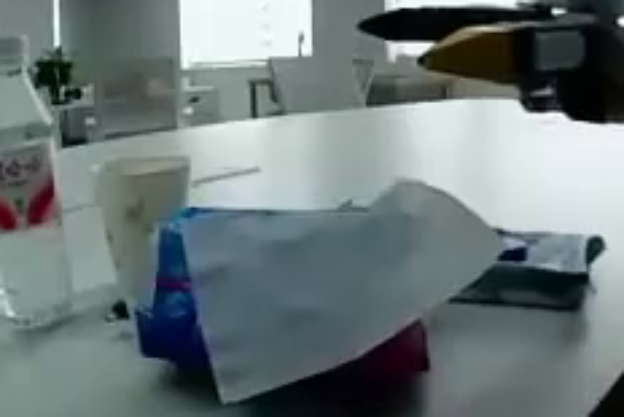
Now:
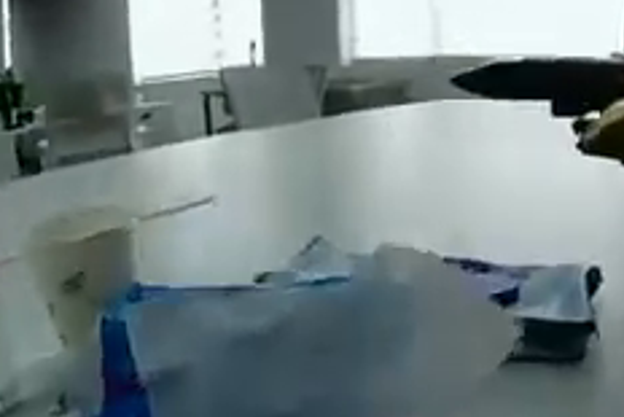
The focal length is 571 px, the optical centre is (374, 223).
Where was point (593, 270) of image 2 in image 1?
[595, 239]
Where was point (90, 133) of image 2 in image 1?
[137, 112]
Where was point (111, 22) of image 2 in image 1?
[161, 7]
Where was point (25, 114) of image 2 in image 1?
[73, 91]
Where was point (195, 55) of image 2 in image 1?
[244, 43]
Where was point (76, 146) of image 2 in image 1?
[123, 124]
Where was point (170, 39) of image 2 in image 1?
[220, 26]
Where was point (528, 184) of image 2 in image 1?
[553, 171]
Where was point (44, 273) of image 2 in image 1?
[108, 203]
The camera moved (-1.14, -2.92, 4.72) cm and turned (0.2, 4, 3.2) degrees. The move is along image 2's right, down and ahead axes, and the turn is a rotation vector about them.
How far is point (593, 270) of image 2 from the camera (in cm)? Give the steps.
Same point in image 1: (595, 239)
Lens distortion: too large to triangulate
Depth ≈ 36.7 cm
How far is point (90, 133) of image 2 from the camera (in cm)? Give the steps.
Same point in image 1: (137, 112)
Lens distortion: too large to triangulate
Depth ≈ 281.2 cm
